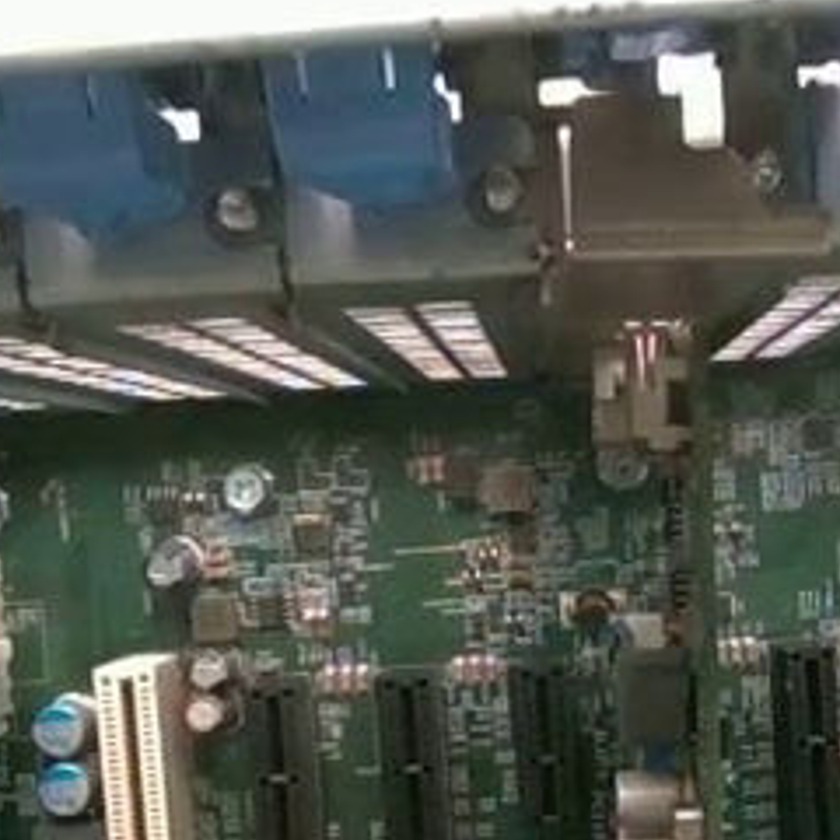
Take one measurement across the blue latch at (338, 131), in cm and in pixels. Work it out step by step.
Real size ≈ 1.2 cm
Edges: (275, 141), (448, 114)
Size in pixels = √((448 − 275)² + (141 − 114)²) = 175 px
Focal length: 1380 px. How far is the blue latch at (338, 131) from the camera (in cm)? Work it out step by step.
Distance = focal length × real size / size in pixels = 1380 × 1.2 / 175 = 9.5 cm
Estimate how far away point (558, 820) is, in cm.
21.6
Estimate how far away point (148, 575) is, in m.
0.207
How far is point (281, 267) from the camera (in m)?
0.107
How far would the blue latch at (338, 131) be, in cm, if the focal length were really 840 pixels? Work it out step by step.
Distance = focal length × real size / size in pixels = 840 × 1.2 / 175 = 5.8 cm
